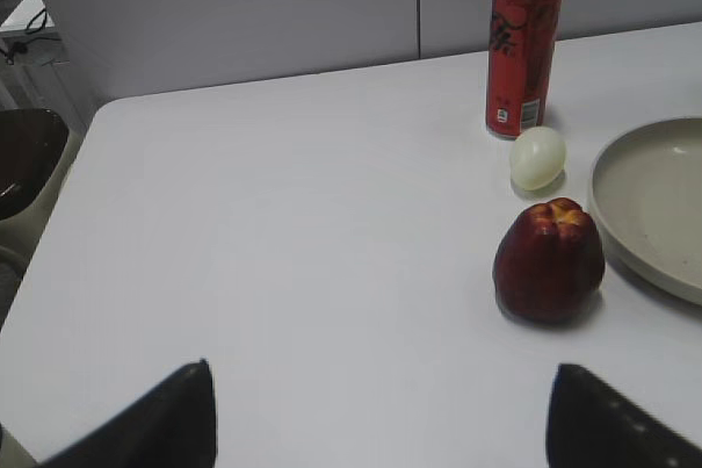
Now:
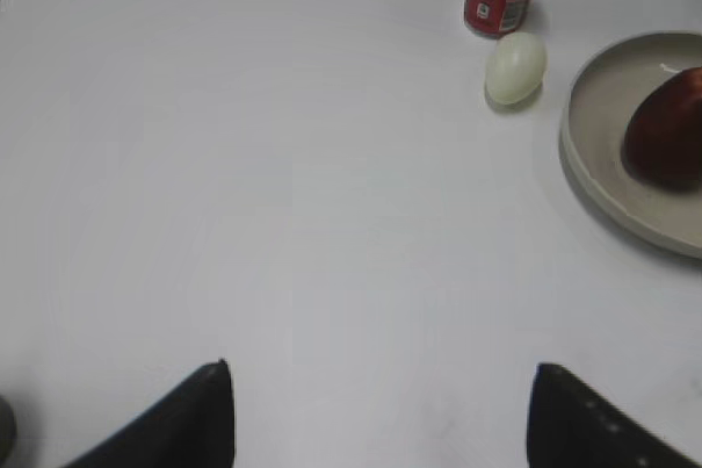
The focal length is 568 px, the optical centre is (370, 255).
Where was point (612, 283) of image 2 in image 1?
[659, 346]
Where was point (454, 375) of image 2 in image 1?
[504, 442]
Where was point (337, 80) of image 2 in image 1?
[372, 182]
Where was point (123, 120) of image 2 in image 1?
[181, 224]
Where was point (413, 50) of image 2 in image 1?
[441, 154]
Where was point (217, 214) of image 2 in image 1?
[263, 298]
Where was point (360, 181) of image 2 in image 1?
[397, 263]
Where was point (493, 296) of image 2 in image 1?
[538, 362]
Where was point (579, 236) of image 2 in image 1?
[619, 303]
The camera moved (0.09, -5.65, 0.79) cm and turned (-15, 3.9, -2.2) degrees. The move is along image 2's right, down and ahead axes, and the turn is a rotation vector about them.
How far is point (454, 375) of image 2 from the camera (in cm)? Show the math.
Same point in image 1: (504, 442)
Lens distortion: small
With the camera's turn undone = (504, 442) rotated by (15, -3.9, 2.2) degrees = (454, 290)
Parallax in y = 290 − 375 = -85 px
Pixels from centre = 290 − 255 = 35 px
Depth = (focal length × move down − pixels from centre × move ahead) ÷ parallax = (568 × (-5.65) − 35 × 0.79) ÷ (-85) = (-3209.2 − 27.65) ÷ (-85) = -3236.85 ÷ (-85) = 38.1 cm
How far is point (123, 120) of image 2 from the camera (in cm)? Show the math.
Same point in image 1: (181, 224)
Lens distortion: small
With the camera's turn undone = (181, 224) rotated by (15, -3.9, 2.2) degrees = (130, 57)
Parallax in y = 57 − 120 = -63 px
Pixels from centre = 57 − 255 = -198 px
Depth = (focal length × move down − pixels from centre × move ahead) ÷ parallax = (568 × (-5.65) − (-198) × 0.79) ÷ (-63) = (-3209.2 − (-156.42)) ÷ (-63) = -3052.78 ÷ (-63) = 48.5 cm
